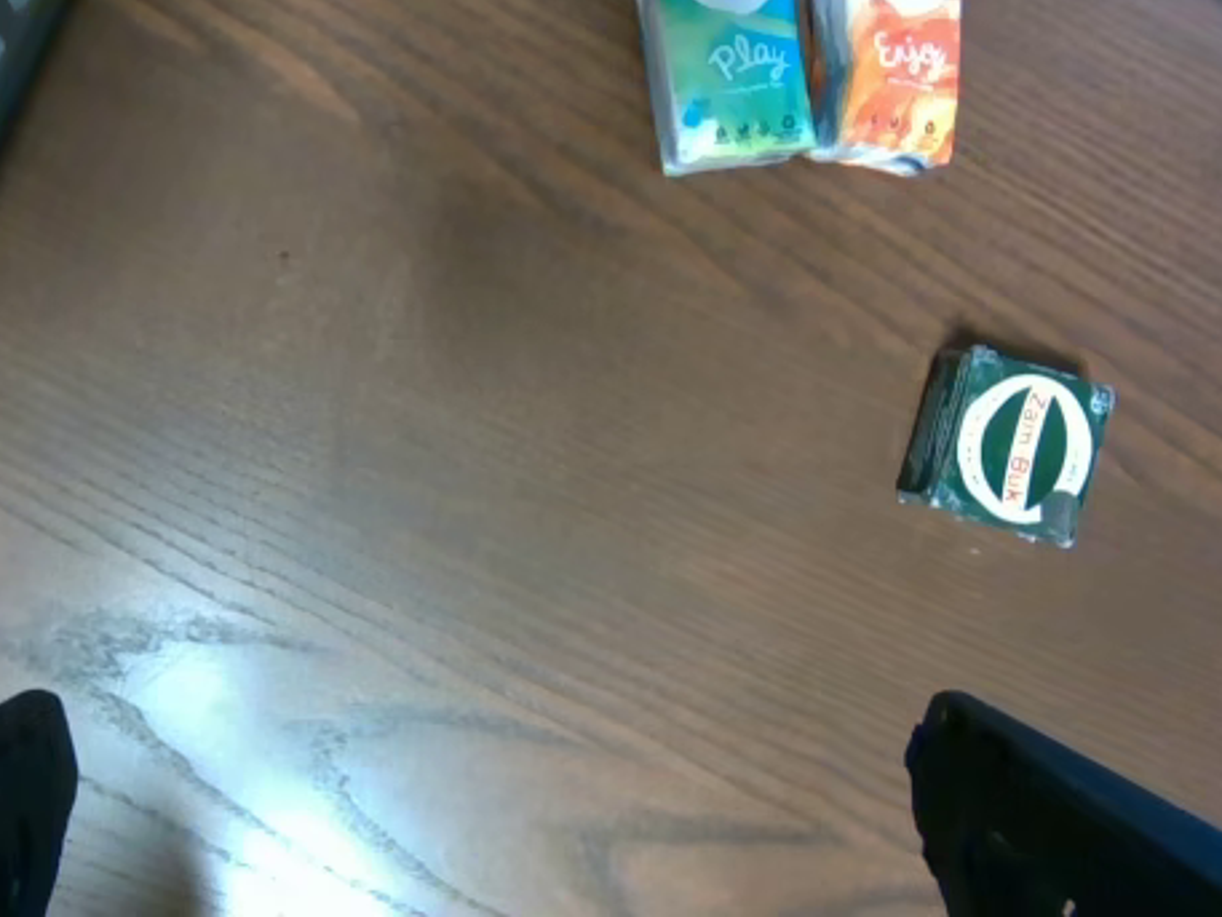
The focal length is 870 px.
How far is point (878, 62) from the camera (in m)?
0.300
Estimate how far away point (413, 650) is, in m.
0.325
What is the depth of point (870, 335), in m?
0.341
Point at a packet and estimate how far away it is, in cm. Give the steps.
Position in the image: (720, 4)
Edge pixels: (647, 68), (801, 47)
Size in the image = √((801 − 647)² + (68 − 47)²) = 155 px
True size ≈ 5.3 cm
Depth = focal length × true size ÷ size in the image = 870 × 5.3 ÷ 155 = 29.7 cm
